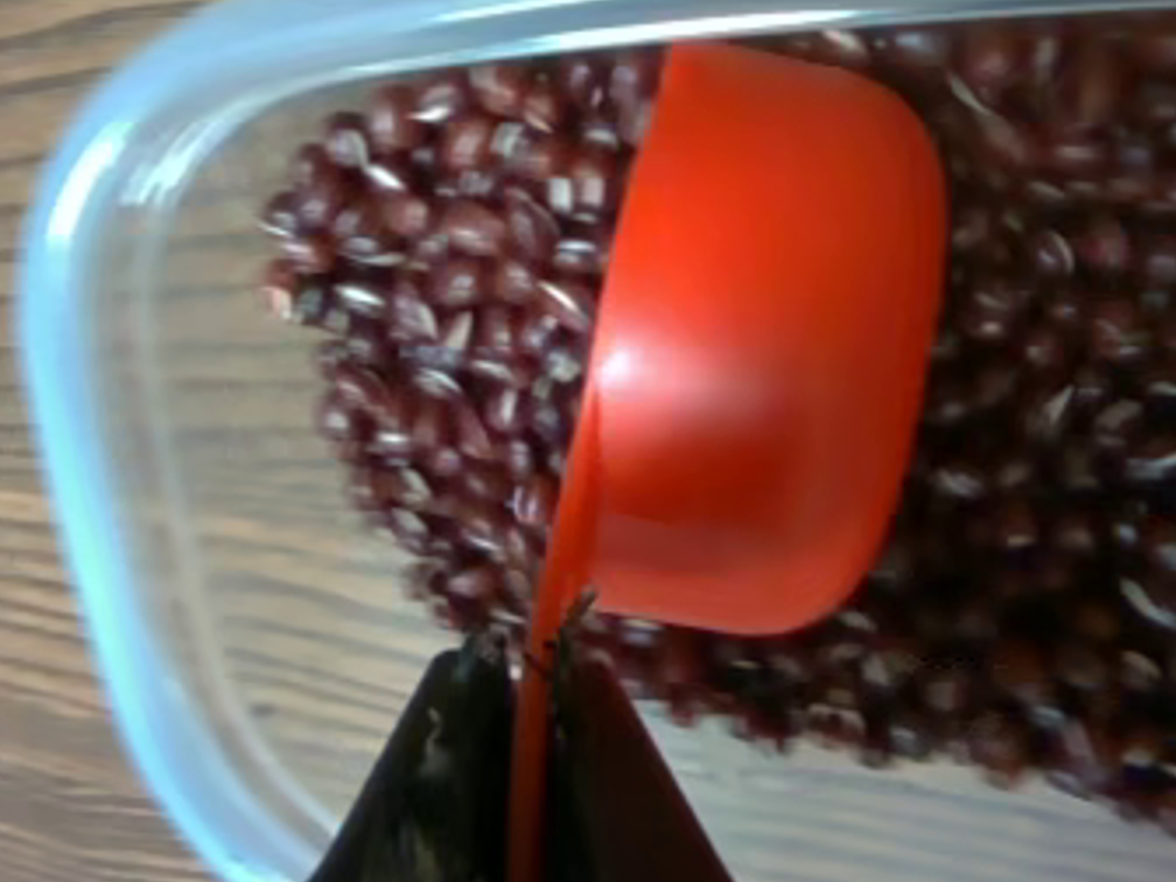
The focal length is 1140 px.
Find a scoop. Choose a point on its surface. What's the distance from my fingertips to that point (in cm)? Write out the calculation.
Where the fingertips would meet: pixel (548, 716), depth ≈ 9.5 cm
Scoop: pixel (782, 236), depth ≈ 10.2 cm
Forward = object depth - fingertip depth = 10.2 - 9.5 = 0.7 cm
Right of the fingertips ≈ 2.1 cm
Down from the fingertips ≈ -4.1 cm
Straight-line distance = sqrt(forward^2 + right^2 + down^2) = sqrt(0.7^2 + 2.1^2 + (-4.1)^2) = 4.7 cm
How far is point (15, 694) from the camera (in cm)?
25.0
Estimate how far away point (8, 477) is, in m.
0.230
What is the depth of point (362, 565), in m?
0.209
